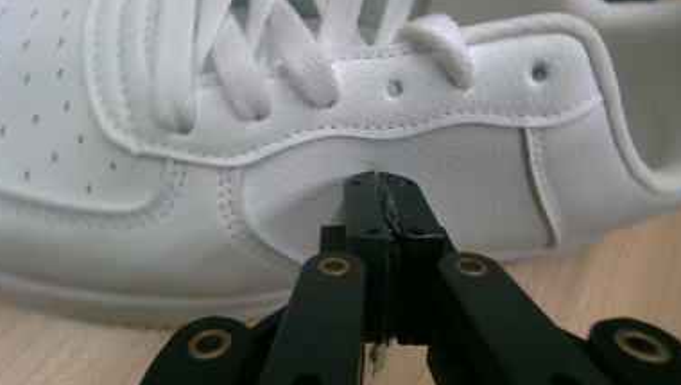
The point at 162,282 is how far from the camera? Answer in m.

0.108 m, roughly.

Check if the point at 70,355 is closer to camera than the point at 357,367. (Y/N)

N

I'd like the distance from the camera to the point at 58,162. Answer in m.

0.106 m from the camera.

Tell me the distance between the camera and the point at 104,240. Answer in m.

I'd say 0.102 m.

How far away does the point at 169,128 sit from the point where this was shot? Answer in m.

Somewhere near 0.098 m.

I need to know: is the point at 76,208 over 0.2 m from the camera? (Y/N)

N

